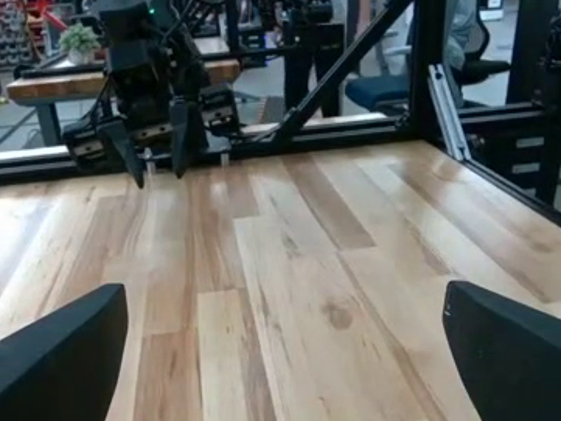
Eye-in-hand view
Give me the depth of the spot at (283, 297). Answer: It's 16.9in away.
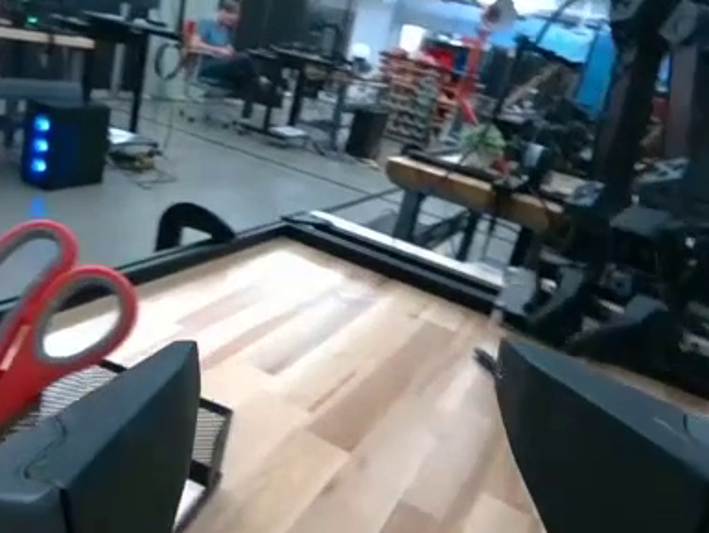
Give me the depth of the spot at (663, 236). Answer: It's 24.5in away.
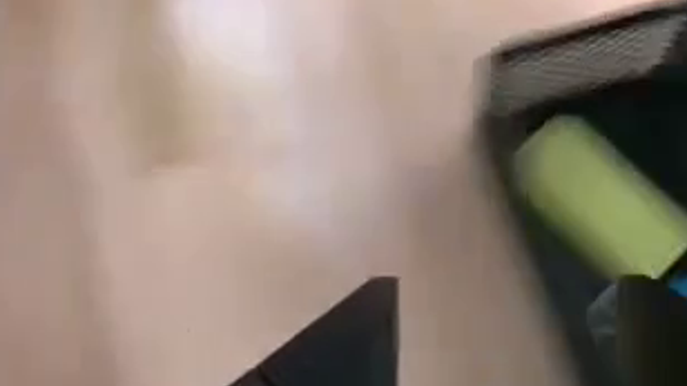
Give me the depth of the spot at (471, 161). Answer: It's 7.6in away.
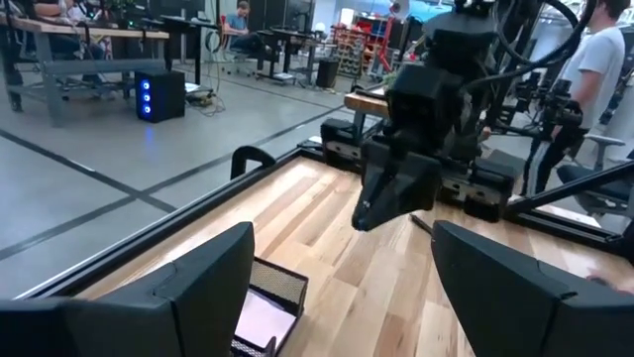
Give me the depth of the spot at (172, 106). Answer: It's 141.1in away.
